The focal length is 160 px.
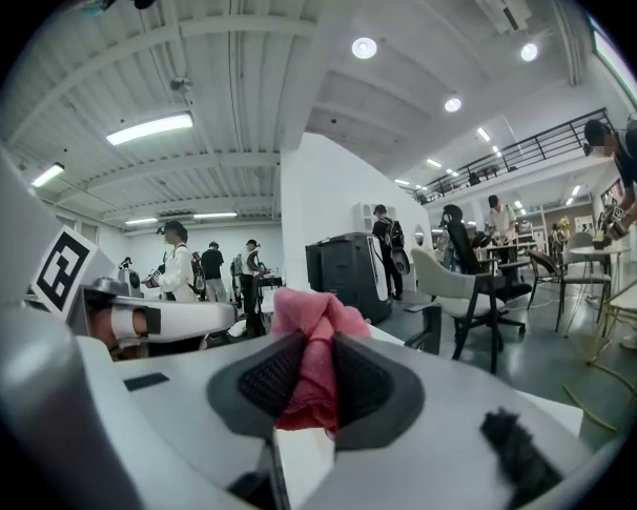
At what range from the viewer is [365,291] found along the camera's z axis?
5.122 feet

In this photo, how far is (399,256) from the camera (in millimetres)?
2311

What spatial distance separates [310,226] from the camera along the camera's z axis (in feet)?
8.68

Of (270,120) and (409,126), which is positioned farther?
(409,126)

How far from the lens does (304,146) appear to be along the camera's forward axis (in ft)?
9.20

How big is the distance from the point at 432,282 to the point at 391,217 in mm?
2836

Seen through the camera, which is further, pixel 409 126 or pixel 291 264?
pixel 409 126

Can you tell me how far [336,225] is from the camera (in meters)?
2.89

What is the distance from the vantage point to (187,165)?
183.1 centimetres

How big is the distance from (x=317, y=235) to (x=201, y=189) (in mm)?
2853

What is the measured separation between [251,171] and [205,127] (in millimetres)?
1249

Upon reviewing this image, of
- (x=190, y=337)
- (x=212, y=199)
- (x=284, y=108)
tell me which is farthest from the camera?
(x=212, y=199)

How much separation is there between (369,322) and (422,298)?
146.3 cm

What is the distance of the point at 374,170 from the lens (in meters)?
3.48

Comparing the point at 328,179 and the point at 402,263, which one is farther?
the point at 328,179

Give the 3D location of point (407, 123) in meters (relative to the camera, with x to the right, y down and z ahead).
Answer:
(3.450, -5.150, 4.600)

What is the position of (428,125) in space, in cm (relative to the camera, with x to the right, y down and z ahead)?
(412.7, -489.7, 420.7)

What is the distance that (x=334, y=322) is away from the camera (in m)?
0.11

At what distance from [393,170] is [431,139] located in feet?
7.08

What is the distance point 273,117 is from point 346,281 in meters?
2.16

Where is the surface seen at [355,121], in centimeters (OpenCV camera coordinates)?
(139.3, -506.5, 483.9)

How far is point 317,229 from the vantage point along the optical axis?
2708 millimetres

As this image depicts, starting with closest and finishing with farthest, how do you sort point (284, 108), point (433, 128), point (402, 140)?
1. point (284, 108)
2. point (433, 128)
3. point (402, 140)
